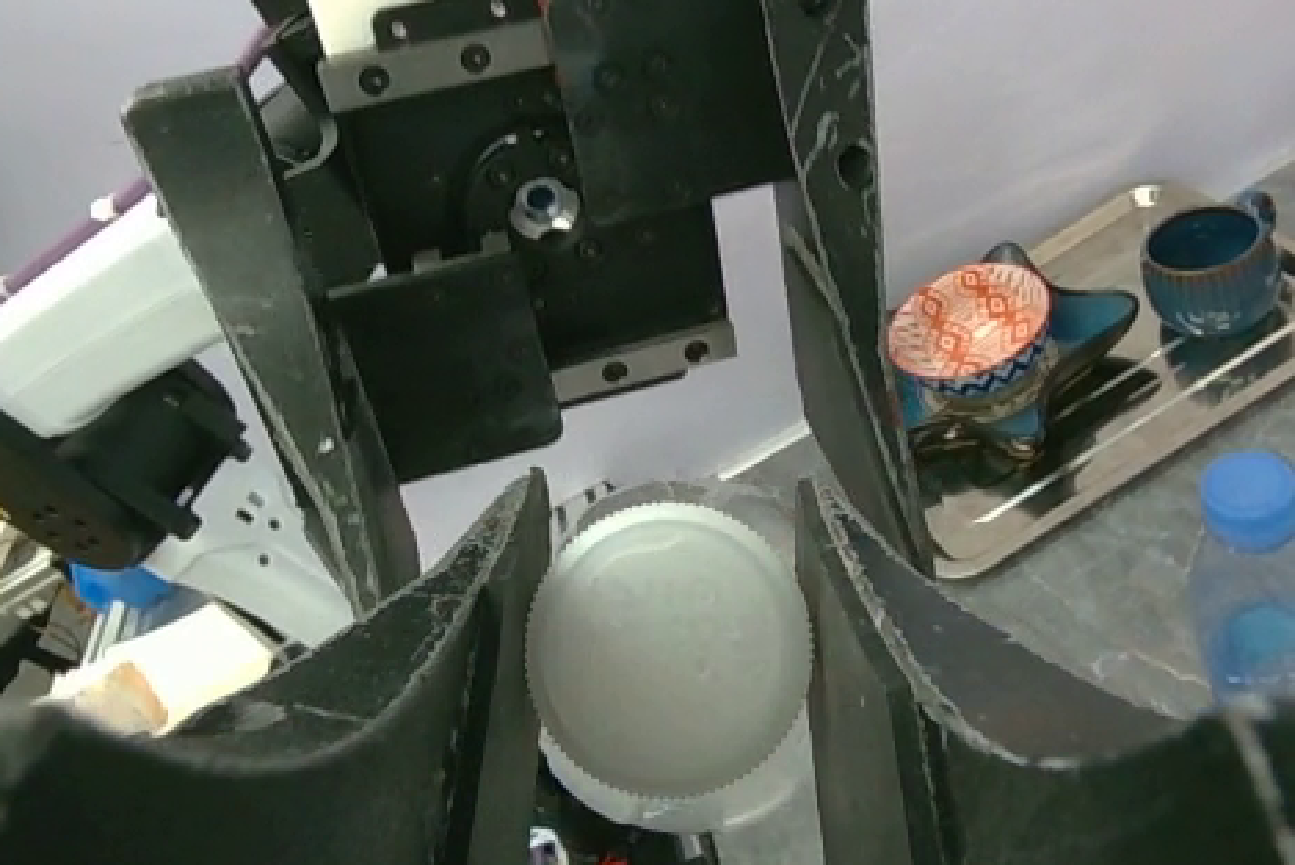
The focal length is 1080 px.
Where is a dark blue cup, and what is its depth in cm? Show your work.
Pixel: (1210, 266)
Edges: (1196, 209), (1226, 335)
Size in pixels = √((1226 − 1196)² + (335 − 209)²) = 130 px
True size ≈ 9.0 cm
Depth = focal length × true size ÷ size in pixels = 1080 × 9.0 ÷ 130 = 74.8 cm
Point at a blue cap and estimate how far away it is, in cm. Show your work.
Pixel: (1252, 501)
Edges: (1250, 451), (1250, 551)
Size in pixels = 551 − 451 = 100 px
True size ≈ 3.6 cm
Depth = focal length × true size ÷ size in pixels = 1080 × 3.6 ÷ 100 = 38.9 cm
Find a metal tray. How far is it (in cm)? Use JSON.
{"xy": [1141, 418], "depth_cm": 71.4}
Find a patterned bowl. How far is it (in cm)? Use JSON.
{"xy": [970, 327], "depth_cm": 77.1}
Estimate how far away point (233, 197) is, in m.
0.189
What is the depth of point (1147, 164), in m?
0.885
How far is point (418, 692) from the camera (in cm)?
7.9
